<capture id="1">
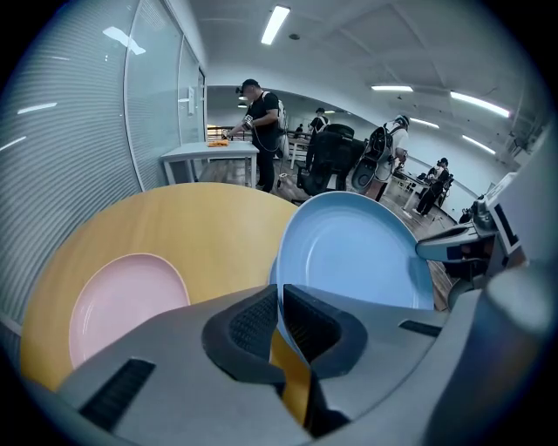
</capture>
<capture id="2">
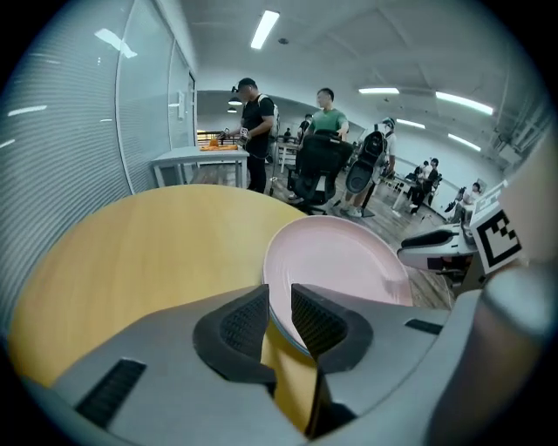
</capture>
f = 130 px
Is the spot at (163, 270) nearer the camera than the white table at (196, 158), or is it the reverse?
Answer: The spot at (163, 270)
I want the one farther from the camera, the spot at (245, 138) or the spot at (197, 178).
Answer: The spot at (197, 178)
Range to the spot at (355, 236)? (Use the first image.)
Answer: Around 0.16 m
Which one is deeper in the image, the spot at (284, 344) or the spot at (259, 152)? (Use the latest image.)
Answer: The spot at (259, 152)
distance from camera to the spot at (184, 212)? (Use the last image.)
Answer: Around 0.34 m
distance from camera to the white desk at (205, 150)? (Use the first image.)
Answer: Around 1.18 m
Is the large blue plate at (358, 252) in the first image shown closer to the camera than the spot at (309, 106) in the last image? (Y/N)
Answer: Y
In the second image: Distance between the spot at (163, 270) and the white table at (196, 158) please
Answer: Around 1.33 m
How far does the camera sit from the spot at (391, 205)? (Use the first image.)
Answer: Around 2.76 m
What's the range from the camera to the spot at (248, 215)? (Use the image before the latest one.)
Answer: Around 0.36 m
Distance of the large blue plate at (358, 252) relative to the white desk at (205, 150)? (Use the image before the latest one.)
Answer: Around 1.57 m
